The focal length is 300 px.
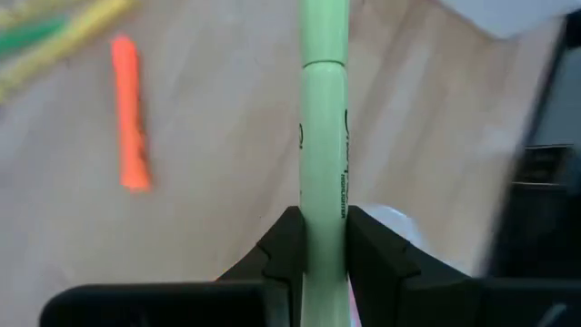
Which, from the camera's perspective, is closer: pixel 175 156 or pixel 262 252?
pixel 262 252

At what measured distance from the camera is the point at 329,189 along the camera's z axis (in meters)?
0.094

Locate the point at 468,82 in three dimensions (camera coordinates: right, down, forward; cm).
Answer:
(19.9, -9.0, 32.5)

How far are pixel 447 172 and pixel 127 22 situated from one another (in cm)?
33.4

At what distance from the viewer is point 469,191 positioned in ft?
1.016

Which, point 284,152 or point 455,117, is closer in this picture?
point 284,152

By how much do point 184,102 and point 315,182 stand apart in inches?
7.72

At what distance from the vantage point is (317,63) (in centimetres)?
9.5

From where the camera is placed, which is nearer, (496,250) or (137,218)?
(137,218)

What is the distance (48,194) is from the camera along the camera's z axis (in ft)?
0.735

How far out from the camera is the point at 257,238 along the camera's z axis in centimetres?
25.6

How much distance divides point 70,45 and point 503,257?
0.448m

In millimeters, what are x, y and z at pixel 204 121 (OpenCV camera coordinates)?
(-75, -36, 255)

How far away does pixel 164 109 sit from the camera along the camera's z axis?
0.249 m

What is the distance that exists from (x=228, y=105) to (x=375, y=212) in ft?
0.559

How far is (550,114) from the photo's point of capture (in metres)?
0.327

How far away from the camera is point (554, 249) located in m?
0.287

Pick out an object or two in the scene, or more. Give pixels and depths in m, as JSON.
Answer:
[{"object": "pale green marker", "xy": [324, 117], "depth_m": 0.094}]
